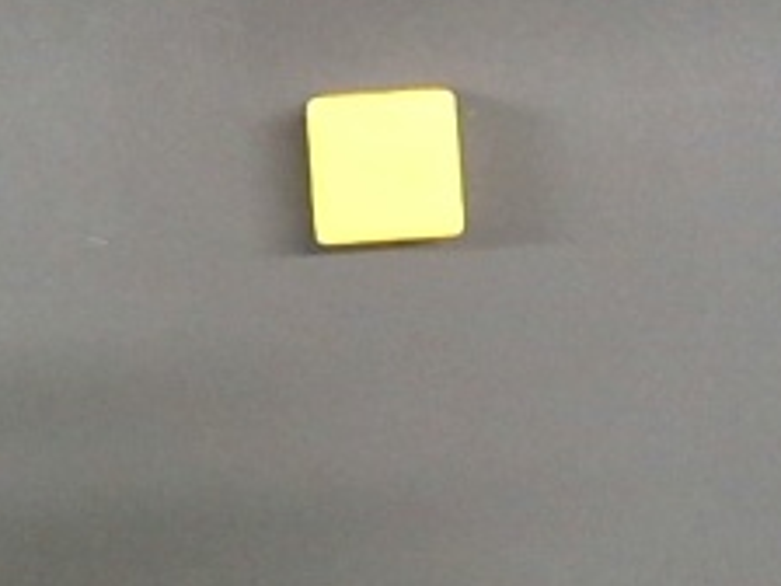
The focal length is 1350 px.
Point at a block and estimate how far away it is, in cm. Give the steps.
Pixel: (381, 148)
Edges: (380, 93), (390, 243)
Apparent size = sqrt((390 - 380)^2 + (243 - 93)^2) = 150 px
Actual size ≈ 5.1 cm
Distance = focal length * actual size / apparent size = 1350 * 5.1 / 150 = 45.9 cm
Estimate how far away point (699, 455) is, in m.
0.516
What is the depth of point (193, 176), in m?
0.509
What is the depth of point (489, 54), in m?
0.504
